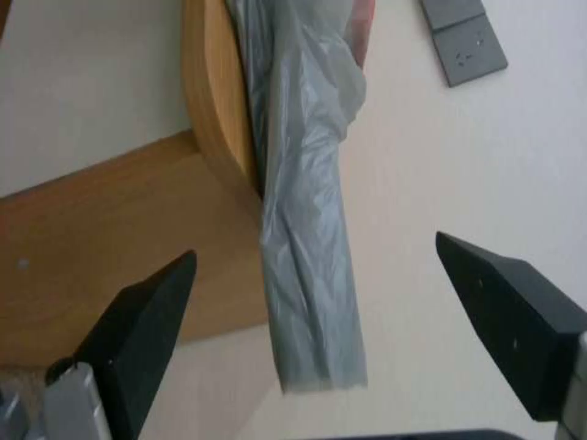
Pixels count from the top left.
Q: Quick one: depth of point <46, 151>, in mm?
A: About 148 mm.
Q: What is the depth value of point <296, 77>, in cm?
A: Estimated at 14.1 cm.
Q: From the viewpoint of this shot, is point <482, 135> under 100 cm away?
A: Yes
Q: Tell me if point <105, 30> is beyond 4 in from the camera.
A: Yes
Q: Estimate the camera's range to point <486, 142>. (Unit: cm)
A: That's 42.7 cm.
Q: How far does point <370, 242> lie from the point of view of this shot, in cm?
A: I'd say 42.8 cm.
